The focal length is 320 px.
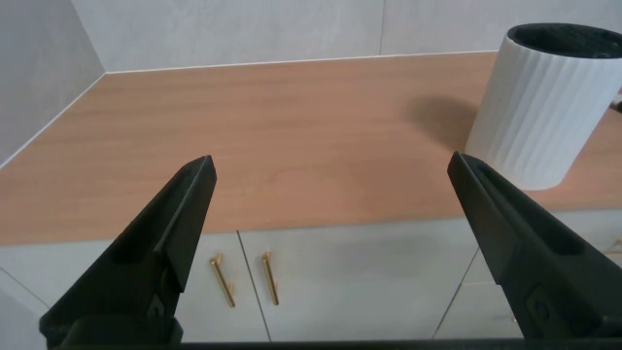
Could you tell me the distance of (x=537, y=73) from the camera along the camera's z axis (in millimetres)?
346

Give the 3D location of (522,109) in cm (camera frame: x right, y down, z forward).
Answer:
(25.4, -8.4, 37.5)

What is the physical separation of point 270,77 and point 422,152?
418mm

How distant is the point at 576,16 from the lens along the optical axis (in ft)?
2.576

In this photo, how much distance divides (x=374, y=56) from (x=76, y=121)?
698mm

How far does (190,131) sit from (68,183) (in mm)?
203

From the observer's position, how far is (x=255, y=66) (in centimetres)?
80.5

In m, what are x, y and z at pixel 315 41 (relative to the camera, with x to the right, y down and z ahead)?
(0.015, -0.348, 0.796)

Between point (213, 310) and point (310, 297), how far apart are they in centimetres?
19.2

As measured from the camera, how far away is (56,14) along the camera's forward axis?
2.131 feet

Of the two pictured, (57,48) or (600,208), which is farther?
(57,48)

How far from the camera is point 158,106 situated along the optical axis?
2.165 ft

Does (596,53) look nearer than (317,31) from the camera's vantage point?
Yes

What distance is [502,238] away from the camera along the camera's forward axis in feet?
0.318

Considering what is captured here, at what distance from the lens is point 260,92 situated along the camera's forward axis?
689mm

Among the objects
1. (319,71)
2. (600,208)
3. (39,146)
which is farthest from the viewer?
(319,71)

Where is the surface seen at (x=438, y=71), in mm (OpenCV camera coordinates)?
(305, -255, 745)

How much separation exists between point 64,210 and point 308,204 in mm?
342

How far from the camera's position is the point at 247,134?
56.3cm

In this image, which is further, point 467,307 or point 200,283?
point 467,307

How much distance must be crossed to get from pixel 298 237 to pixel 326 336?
415 mm

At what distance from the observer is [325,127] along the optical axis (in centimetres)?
57.0

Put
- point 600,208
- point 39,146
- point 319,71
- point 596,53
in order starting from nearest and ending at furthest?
point 596,53 → point 600,208 → point 39,146 → point 319,71
